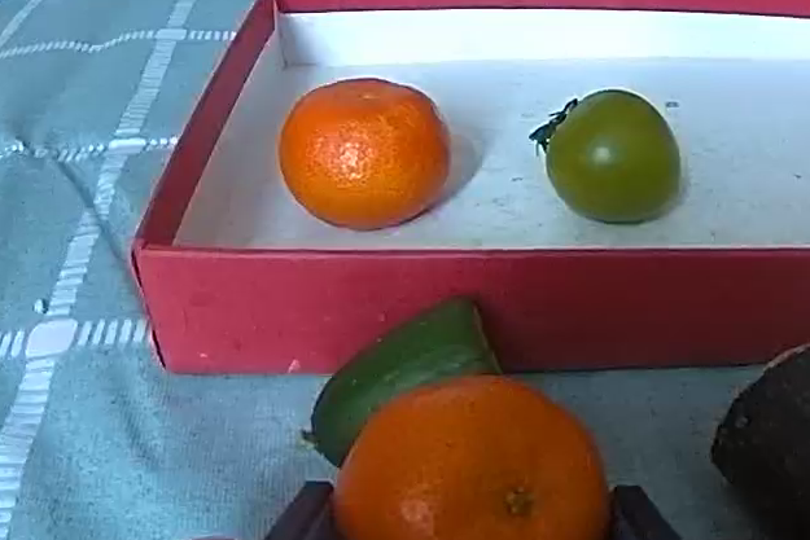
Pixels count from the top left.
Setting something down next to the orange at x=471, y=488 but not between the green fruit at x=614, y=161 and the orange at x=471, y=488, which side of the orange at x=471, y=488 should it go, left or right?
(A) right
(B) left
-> B
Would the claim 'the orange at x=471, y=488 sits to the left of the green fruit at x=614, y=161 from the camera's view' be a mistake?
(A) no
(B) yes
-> A
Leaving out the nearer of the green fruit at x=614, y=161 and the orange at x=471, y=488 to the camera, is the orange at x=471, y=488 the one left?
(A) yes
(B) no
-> B
